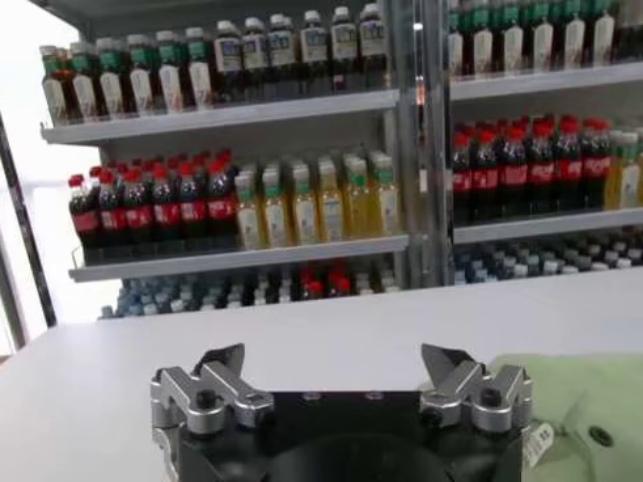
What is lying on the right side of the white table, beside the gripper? A piece of light green fabric is lying there.
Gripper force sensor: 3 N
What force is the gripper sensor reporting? The gripper force sensor is reporting 3 N.
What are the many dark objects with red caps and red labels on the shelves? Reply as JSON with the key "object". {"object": "bottles"}
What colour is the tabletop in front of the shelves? The tabletop is white.
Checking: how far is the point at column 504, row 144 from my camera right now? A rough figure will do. roughly 111 centimetres
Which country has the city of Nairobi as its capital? Nairobi is the capital of Kenya.
